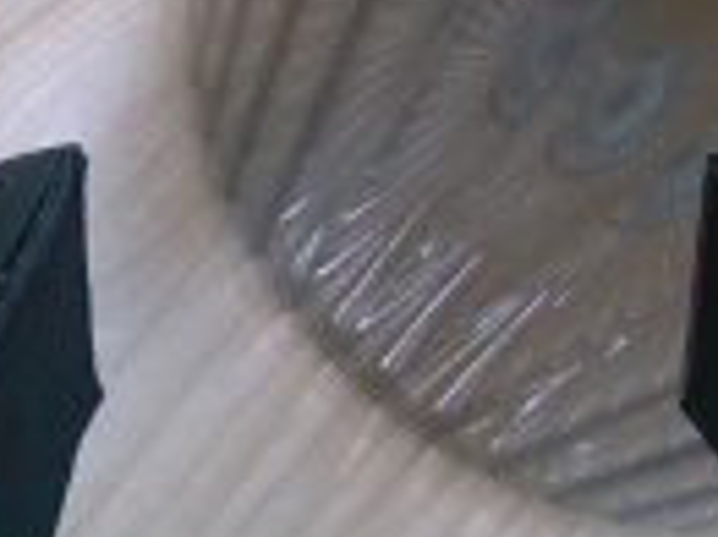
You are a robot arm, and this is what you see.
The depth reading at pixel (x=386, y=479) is 7.7in.
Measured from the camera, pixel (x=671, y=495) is 7.8in away.
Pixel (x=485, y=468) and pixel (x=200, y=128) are 3.0in apart.
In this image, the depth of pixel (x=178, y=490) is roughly 7.2in.
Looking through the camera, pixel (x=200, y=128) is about 8.2in away.
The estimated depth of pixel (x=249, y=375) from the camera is 7.7in.
